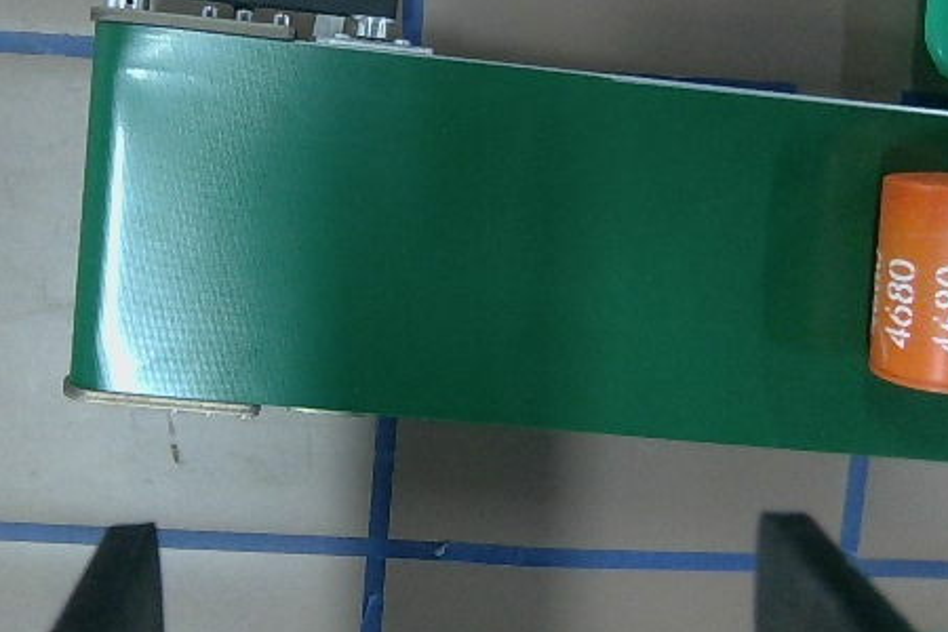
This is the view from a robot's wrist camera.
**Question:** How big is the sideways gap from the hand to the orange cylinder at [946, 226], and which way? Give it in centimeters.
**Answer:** Roughly 20.6 cm right.

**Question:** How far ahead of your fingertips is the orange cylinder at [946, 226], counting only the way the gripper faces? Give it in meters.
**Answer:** About 0.220 m, forward only.

